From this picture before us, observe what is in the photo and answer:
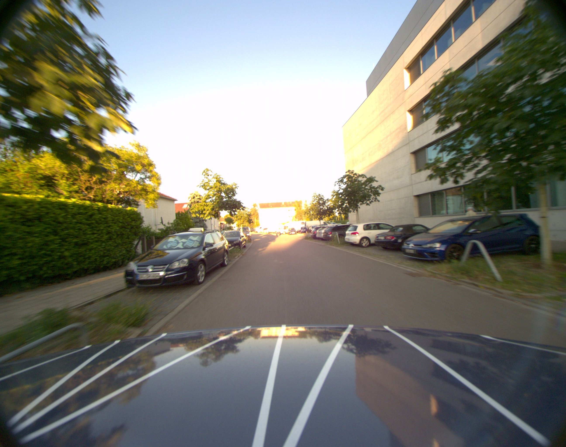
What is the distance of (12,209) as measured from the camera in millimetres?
4755

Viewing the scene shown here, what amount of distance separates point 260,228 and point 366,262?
6571cm

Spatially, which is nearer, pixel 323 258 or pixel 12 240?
pixel 12 240

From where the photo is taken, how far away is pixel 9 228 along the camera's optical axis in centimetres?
471

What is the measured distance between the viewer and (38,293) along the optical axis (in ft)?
18.2

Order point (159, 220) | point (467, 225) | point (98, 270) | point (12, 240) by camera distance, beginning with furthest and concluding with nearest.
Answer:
point (159, 220), point (98, 270), point (467, 225), point (12, 240)

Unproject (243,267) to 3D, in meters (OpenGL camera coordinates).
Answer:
(-1.71, -1.76, -8.33)

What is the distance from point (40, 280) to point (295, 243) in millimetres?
15978

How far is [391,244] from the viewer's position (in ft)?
30.3

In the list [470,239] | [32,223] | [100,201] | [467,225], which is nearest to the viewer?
[32,223]

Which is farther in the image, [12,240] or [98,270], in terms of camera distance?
[98,270]

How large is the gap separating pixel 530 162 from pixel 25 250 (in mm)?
12878

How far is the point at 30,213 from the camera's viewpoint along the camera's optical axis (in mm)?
5088

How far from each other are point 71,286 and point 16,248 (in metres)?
2.00

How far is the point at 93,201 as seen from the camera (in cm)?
893

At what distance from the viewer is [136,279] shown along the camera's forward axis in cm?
453

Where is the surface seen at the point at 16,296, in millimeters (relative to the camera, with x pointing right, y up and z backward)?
(-6910, -1821, -5133)

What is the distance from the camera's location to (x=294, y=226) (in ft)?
151

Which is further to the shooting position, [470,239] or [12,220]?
[470,239]

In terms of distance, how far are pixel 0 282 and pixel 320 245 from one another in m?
15.0

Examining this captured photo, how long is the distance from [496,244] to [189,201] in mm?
44259

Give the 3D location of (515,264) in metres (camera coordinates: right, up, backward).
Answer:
(6.97, -1.16, -5.98)

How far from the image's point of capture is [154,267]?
15.6 ft
